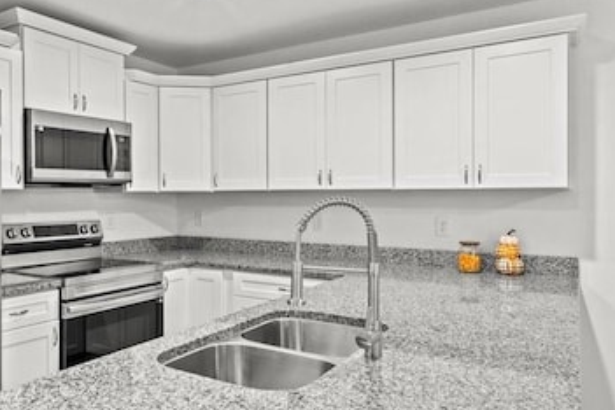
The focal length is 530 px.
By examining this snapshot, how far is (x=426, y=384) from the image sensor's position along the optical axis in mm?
1214

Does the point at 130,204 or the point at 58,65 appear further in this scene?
the point at 130,204

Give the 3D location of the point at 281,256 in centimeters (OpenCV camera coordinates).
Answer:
(-21, 38, 391)

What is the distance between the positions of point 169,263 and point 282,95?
137 cm

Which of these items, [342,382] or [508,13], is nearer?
[342,382]

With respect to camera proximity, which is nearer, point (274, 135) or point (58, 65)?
point (58, 65)

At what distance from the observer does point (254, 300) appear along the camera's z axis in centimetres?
342

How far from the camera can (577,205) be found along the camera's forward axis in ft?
10.5

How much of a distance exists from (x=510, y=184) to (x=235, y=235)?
2.00 meters

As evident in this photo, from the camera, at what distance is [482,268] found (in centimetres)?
330

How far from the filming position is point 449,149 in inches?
127

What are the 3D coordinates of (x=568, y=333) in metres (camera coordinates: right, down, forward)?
(0.76, 0.39, 1.75)

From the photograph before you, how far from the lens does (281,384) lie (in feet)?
4.98

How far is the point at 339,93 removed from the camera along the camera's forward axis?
349 cm

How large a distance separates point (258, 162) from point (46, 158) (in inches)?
57.5

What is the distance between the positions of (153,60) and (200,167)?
3.33ft

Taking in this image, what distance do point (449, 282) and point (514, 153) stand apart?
2.71 feet

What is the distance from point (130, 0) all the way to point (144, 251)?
1916 millimetres

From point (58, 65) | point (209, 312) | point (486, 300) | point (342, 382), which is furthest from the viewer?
point (209, 312)

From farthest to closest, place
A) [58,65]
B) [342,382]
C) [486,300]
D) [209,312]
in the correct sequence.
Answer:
1. [209,312]
2. [58,65]
3. [486,300]
4. [342,382]

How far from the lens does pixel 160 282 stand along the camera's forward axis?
129 inches

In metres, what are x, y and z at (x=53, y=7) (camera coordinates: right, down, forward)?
(-1.45, -1.12, 2.85)

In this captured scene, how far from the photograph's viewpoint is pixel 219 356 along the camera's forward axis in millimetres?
1547
